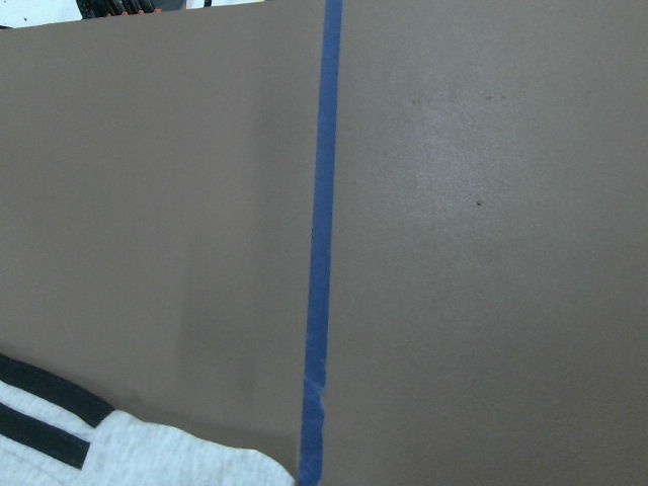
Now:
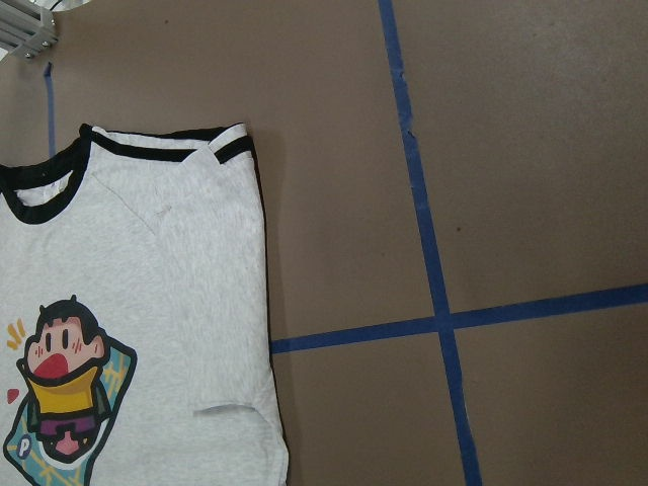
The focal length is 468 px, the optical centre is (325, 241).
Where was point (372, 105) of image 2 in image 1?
[260, 423]
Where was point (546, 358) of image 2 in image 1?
out of view
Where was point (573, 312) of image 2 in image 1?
out of view
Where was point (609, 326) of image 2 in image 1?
out of view
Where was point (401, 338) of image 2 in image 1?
out of view
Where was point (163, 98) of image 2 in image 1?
out of view
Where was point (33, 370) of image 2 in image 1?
out of view
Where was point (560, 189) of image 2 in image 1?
out of view
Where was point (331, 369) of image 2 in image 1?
out of view
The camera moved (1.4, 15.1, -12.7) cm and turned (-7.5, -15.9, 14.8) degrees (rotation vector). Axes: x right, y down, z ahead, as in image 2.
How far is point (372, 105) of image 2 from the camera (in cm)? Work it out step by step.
Same point in image 1: (260, 423)
Lens distortion: small
Without the rotation = (260, 423) rotated by (7.5, 15.9, -14.8) degrees = (429, 351)
Disparity in y = 351 - 105 = 246 px
Pixels from centre = 351 - 241 = 110 px
Depth = (focal length * move down - pixels from centre * move ahead) / disparity = (468 * 15.1 - 110 * (-12.7)) / 246 = (7066.8 - (-1397)) / 246 = 8463.8 / 246 = 34.4 cm
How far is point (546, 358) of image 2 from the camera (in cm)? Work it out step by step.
Same point in image 1: out of view, so can't triangulate
Depth by eye ~ 27.3 cm
